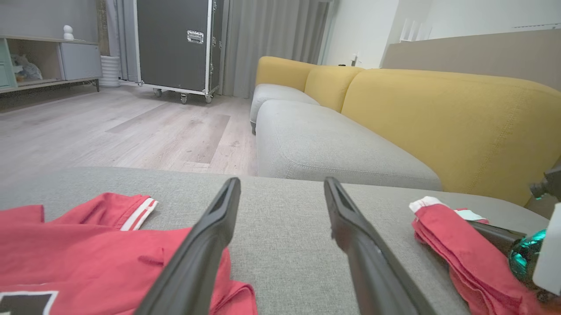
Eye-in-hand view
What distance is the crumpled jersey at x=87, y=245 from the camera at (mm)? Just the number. 172
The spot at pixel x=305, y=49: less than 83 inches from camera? Nope.
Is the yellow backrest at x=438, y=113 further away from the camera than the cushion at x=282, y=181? Yep.
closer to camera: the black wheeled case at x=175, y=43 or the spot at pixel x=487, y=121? spot at pixel x=487, y=121
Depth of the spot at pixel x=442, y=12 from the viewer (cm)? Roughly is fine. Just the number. 146
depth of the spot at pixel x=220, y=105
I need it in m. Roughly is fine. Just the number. 2.63
